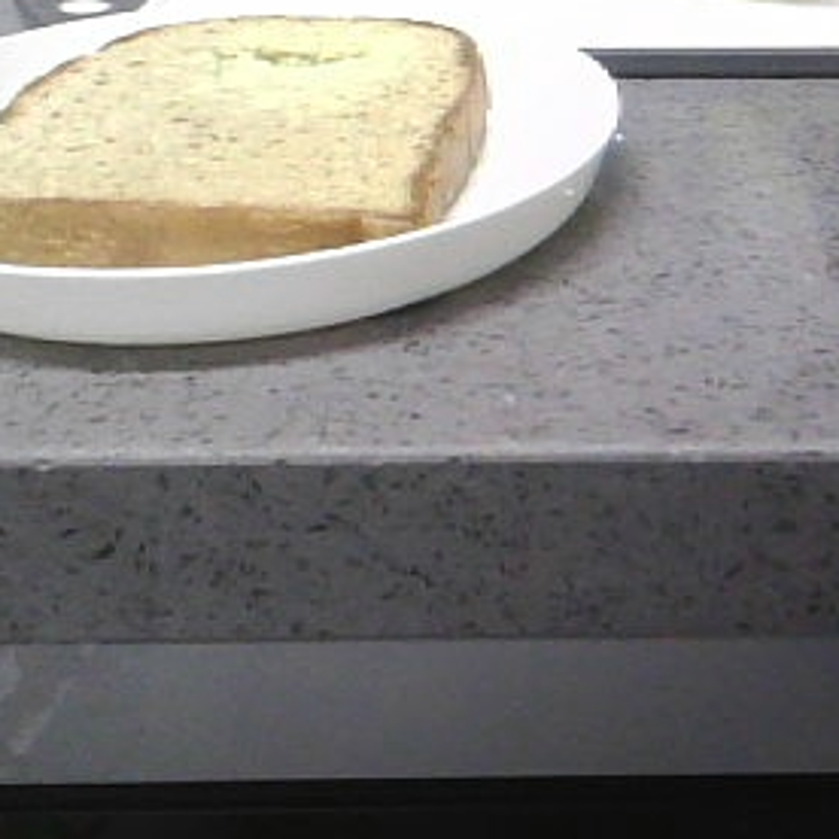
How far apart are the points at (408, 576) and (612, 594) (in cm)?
3.7
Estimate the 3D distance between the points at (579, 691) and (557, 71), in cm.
17.0
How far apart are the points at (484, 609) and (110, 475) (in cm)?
6.9
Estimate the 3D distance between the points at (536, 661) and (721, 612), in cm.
4.9
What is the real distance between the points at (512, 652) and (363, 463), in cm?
6.3
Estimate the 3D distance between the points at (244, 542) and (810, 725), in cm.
12.2
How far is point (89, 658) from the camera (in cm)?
29.7
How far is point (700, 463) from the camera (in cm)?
25.9
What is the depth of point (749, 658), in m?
0.300
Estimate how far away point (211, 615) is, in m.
0.270
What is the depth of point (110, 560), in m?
0.265
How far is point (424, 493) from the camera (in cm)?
26.0
